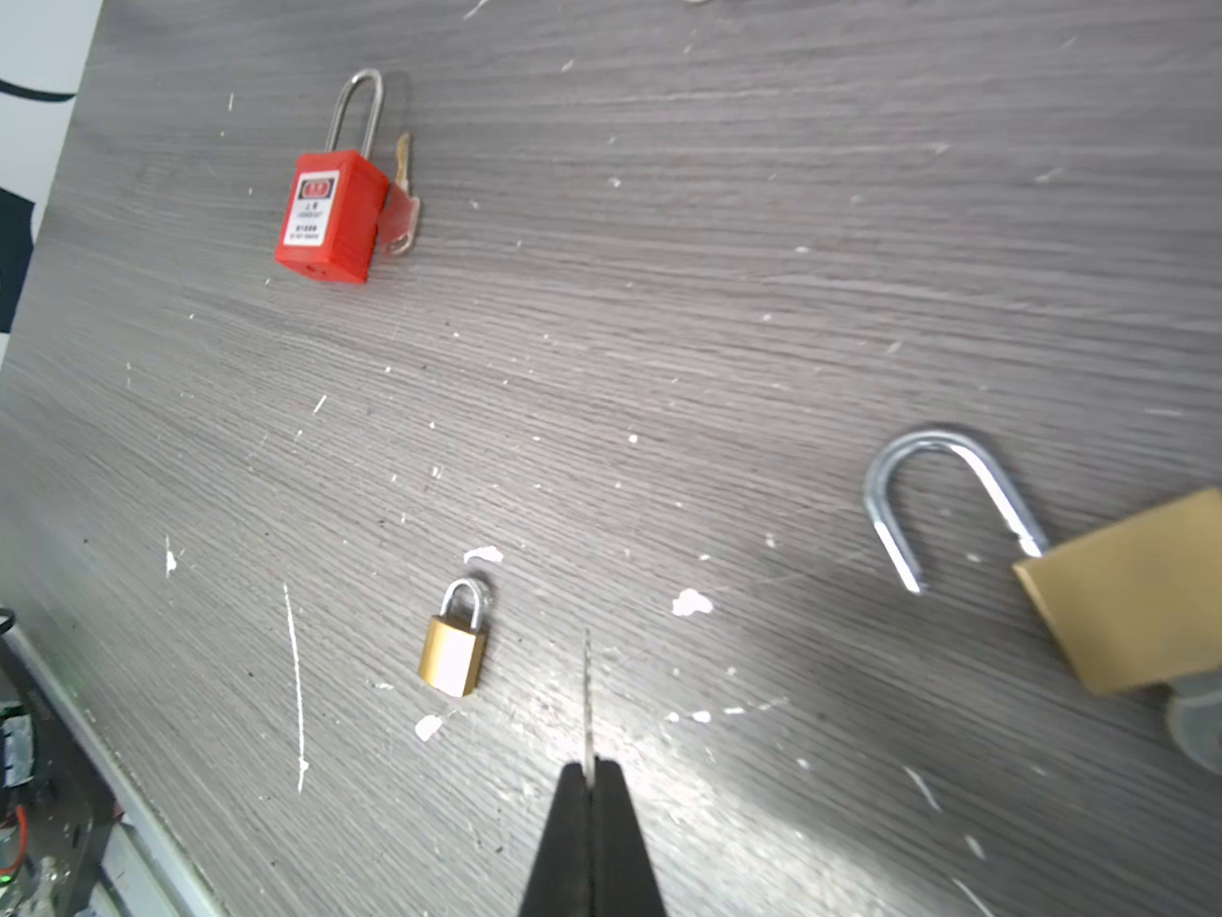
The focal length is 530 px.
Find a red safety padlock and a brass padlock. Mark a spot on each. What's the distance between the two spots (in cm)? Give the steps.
Red safety padlock: pixel (325, 247), depth ~ 22.0 cm
Brass padlock: pixel (453, 645), depth ~ 17.8 cm
Difference in the image plane ~ 15.4 cm
Depth difference = 22.0 - 17.8 = 4.2 cm
Total distance = sqrt(difference in the image plane**2 + depth difference**2) = sqrt(15.4**2 + 4.2**2) = 16.0 cm
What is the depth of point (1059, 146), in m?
0.13
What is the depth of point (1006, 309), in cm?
12.7
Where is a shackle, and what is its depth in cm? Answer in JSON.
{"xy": [935, 439], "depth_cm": 12.6}
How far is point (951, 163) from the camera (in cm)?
13.6
